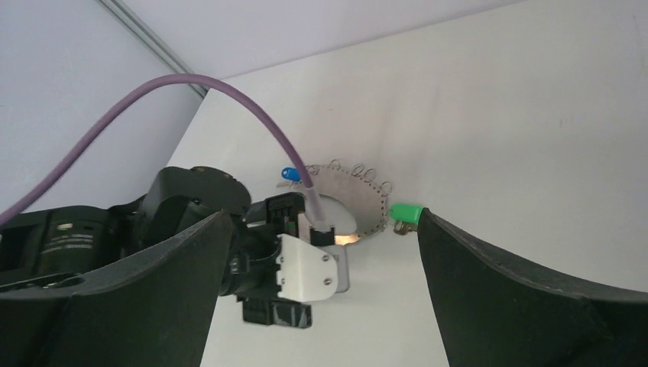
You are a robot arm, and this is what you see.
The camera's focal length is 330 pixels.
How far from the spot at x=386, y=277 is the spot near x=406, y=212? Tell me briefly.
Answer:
Roughly 0.084 meters.
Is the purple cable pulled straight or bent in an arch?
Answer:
Bent in an arch
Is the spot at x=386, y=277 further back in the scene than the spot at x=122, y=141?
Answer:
Nope
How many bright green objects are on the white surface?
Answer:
Just one
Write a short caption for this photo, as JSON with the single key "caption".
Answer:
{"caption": "A black robot arm with a purple cable working over a white surface"}
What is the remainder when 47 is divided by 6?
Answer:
5
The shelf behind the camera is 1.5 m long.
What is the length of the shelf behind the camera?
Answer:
The shelf behind the camera is 1.5 m long.
